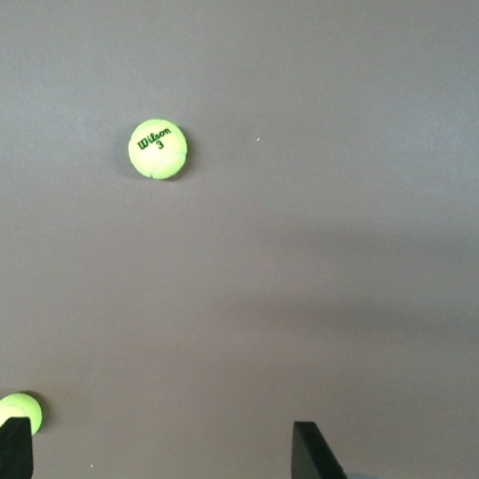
**If the end effector wanted to touch the tennis ball at 157,143, how should it shift along each of its own axes?**
Left: 2.7 cm; up: 18.4 cm; forward: 34.9 cm.

